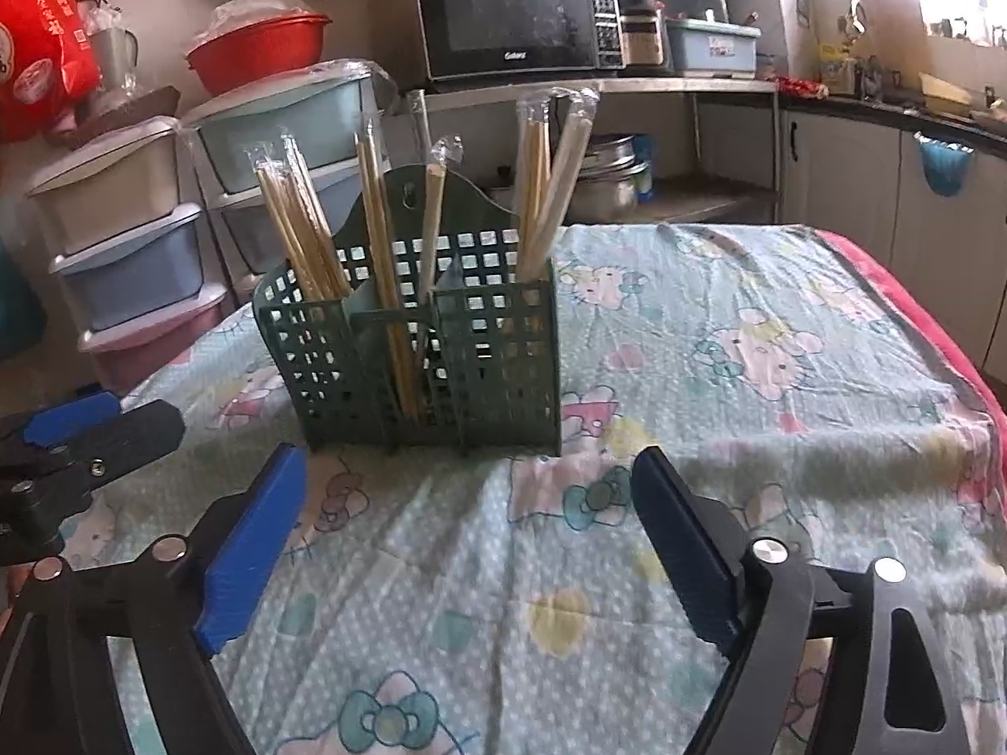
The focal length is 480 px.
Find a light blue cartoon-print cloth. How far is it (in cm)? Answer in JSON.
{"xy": [471, 638], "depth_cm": 17.2}
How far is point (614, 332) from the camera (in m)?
0.378
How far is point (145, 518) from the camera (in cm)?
24.5
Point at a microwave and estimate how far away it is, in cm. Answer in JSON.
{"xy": [449, 21], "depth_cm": 73.2}
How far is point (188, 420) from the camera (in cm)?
35.5
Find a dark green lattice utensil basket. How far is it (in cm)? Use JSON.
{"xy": [488, 331], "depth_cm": 24.4}
